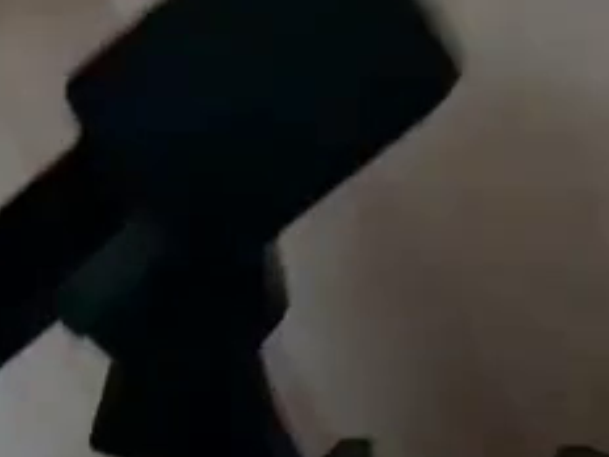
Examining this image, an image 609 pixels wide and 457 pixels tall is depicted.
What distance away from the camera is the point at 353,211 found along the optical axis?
7.69 inches

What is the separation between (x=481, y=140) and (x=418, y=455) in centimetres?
7.0

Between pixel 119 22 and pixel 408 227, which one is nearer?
pixel 408 227

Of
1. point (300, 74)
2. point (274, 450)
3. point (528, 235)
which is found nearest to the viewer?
point (300, 74)

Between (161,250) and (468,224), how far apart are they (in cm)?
8.6

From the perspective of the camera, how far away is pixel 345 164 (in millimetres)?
97

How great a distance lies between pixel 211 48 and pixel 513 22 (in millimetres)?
98

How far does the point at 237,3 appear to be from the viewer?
95 millimetres

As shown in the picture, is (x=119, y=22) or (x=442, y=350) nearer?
(x=442, y=350)

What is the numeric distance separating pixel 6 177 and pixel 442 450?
0.156 m

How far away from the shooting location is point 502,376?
17.3cm

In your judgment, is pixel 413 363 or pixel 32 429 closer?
pixel 413 363

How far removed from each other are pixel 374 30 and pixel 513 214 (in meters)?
0.089

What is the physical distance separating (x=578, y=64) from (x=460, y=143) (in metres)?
0.029

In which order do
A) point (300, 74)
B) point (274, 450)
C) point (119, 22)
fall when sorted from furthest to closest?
point (119, 22), point (274, 450), point (300, 74)

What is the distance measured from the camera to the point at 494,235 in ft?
0.578

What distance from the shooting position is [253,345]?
0.386 feet

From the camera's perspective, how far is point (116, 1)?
239 mm

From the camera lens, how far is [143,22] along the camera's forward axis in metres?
0.098

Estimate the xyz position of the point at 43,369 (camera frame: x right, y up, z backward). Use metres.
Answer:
(-0.077, -0.042, -0.255)

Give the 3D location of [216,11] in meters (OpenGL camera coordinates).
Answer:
(-0.009, 0.023, -0.096)

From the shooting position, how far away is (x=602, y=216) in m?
0.164

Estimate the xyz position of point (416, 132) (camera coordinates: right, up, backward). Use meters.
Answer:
(0.025, 0.020, -0.187)
